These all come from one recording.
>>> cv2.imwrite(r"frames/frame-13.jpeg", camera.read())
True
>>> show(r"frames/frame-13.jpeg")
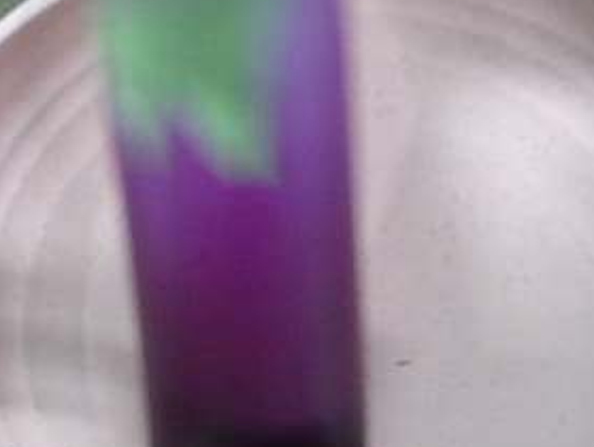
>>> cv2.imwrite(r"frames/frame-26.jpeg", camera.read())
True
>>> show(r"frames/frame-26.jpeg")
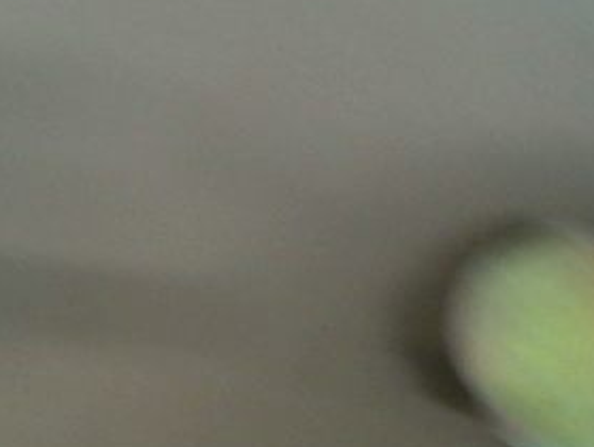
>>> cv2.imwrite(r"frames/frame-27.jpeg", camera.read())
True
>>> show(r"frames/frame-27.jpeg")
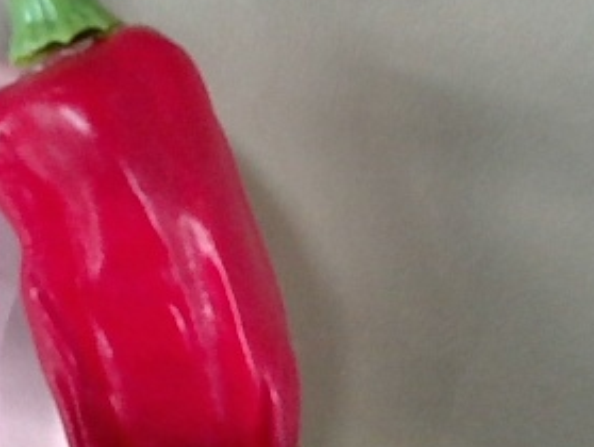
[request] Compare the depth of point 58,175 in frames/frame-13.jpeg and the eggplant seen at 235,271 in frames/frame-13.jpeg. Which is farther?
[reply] Point 58,175 in frames/frame-13.jpeg is further.
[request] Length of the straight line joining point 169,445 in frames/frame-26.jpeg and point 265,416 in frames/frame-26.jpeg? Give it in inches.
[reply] I'd say 1.6 inches.
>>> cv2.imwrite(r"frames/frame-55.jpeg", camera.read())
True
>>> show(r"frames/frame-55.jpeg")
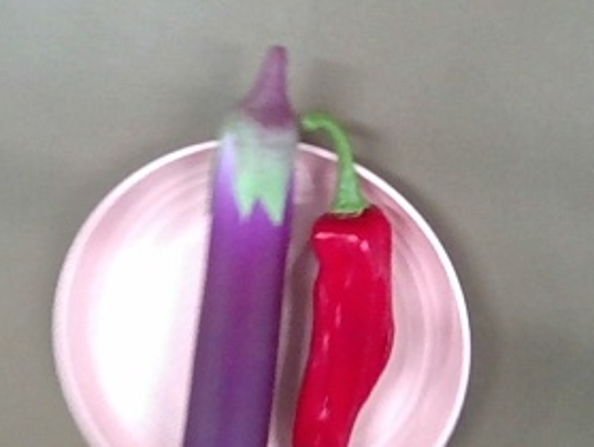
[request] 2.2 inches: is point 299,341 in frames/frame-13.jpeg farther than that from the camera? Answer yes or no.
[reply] Yes.
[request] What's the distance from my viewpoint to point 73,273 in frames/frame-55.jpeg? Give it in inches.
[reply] Somewhere near 15.5 inches.
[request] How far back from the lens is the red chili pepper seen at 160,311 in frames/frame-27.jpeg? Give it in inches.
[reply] It's roughly 4.6 inches from the lens.
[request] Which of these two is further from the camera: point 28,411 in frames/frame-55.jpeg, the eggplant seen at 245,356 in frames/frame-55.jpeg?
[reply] My answer is point 28,411 in frames/frame-55.jpeg.
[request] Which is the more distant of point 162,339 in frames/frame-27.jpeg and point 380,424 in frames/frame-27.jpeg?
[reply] It's point 380,424 in frames/frame-27.jpeg.
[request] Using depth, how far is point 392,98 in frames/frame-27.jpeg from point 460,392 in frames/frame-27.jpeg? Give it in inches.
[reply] About 3.8 inches.
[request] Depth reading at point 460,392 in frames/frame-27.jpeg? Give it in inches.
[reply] 10.4 inches.
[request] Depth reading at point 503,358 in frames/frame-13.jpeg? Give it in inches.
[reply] That's 6.7 inches.
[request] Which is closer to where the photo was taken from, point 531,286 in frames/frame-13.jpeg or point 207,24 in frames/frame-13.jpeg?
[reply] Point 207,24 in frames/frame-13.jpeg is closest.
